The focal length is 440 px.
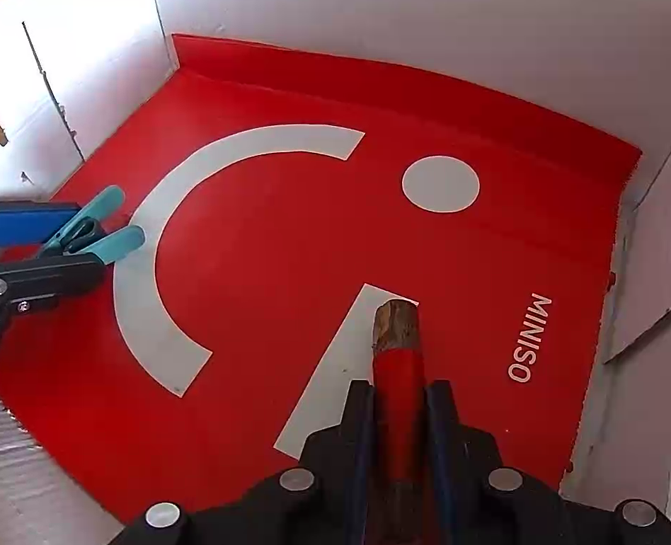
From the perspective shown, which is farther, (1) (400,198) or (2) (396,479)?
(1) (400,198)

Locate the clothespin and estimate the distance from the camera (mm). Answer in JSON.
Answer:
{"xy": [93, 236], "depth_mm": 161}

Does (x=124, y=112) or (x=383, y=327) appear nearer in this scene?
(x=383, y=327)

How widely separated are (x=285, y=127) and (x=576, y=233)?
0.139 m

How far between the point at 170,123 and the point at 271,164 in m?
0.073

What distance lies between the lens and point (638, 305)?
0.391 ft

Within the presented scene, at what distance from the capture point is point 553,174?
0.550 feet

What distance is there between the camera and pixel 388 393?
4.56 inches

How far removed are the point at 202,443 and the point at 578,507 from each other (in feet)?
0.355

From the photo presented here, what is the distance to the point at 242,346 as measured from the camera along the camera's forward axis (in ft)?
0.470

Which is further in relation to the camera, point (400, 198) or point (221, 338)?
point (400, 198)

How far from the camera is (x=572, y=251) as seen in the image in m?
0.149

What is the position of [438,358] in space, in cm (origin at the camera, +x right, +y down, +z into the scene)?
(3.2, 2.7, 13.4)

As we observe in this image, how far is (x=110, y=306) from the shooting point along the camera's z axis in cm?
15.8

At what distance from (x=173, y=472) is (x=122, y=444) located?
0.023 meters

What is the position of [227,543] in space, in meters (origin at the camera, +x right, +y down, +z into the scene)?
(-0.021, 0.048, 0.066)

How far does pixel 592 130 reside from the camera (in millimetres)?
149

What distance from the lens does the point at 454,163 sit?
0.178 meters
